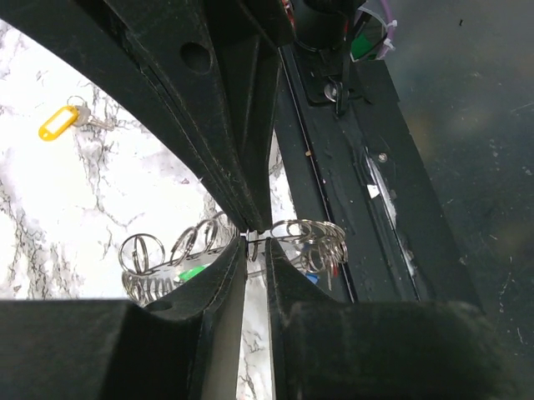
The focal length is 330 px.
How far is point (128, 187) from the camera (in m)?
0.341
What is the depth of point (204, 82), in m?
0.096
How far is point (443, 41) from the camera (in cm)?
44.3
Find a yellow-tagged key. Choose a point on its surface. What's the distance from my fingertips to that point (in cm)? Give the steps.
Where the fingertips would meet: at (255, 245), depth ≈ 14.9 cm
Yellow-tagged key: at (63, 118), depth ≈ 35.7 cm
Forward = object depth − fingertip depth = 35.7 − 14.9 = 20.8 cm
Right of the fingertips ≈ -22.0 cm
Down from the fingertips ≈ -11.3 cm
Distance = √(forward² + right² + down²) = √(20.8² + (-22.0)² + (-11.3)²) = 32.3 cm
